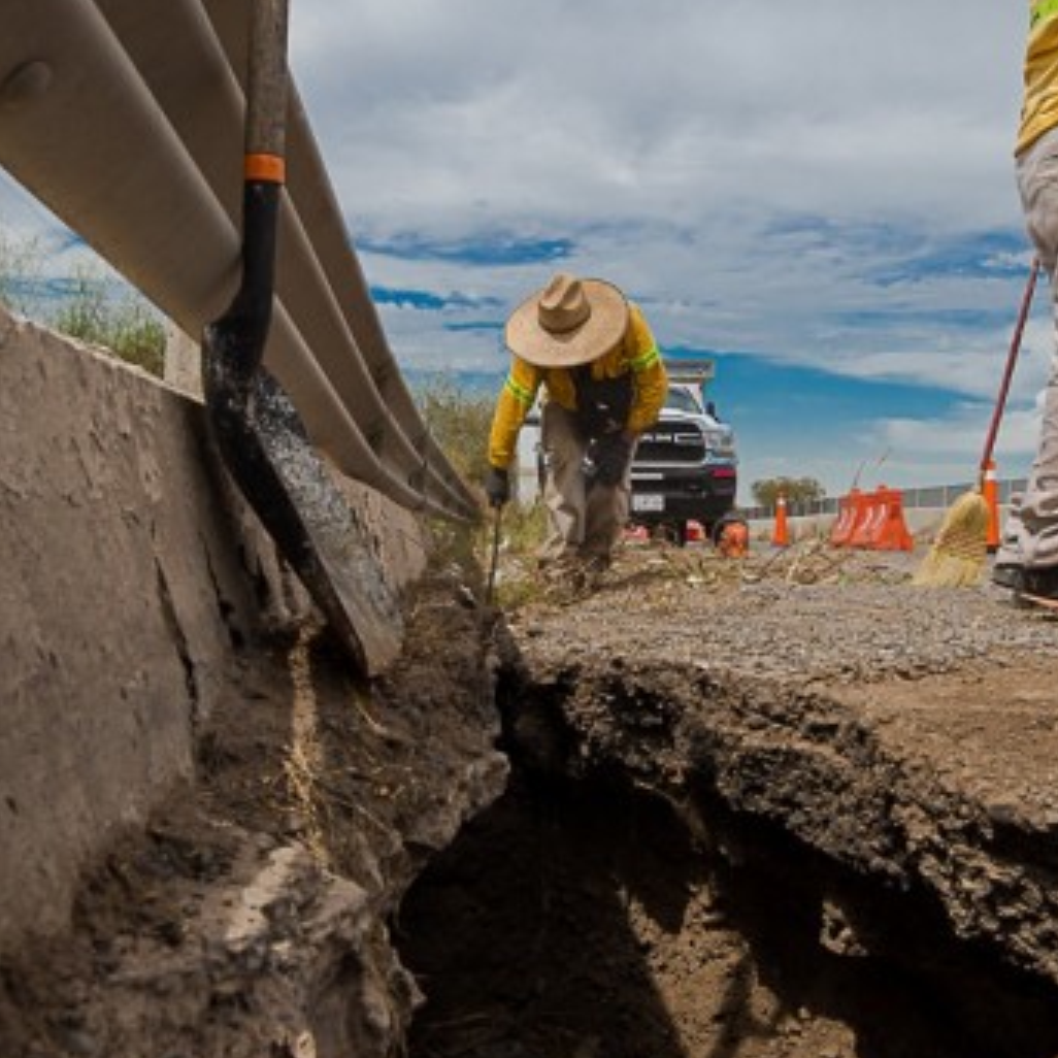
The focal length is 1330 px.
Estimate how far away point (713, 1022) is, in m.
2.186
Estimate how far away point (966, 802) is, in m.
1.704
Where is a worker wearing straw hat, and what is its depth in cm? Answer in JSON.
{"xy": [576, 412], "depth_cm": 476.8}
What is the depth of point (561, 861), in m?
2.484
